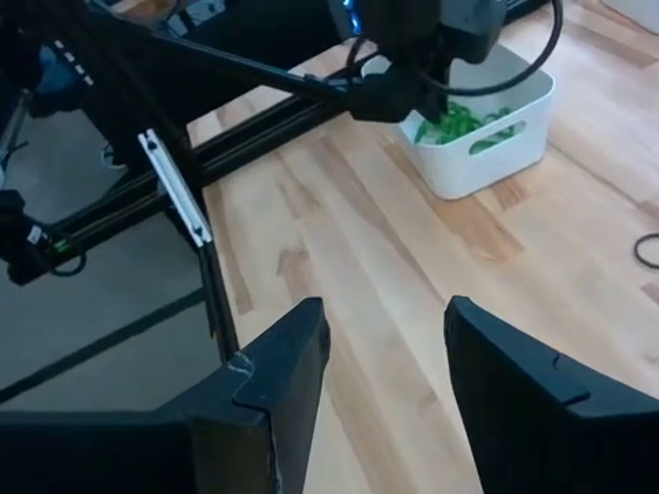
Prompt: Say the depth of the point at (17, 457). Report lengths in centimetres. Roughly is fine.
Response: 4

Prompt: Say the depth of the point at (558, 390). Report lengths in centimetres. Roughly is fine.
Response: 6

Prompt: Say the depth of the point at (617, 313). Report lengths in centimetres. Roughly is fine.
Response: 33

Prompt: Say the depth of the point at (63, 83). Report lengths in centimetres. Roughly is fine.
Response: 171

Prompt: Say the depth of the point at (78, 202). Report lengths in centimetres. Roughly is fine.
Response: 234

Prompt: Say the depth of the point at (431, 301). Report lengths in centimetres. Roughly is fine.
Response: 39

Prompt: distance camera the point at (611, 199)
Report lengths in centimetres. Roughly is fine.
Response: 39

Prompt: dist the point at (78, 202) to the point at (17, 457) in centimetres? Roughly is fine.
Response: 264

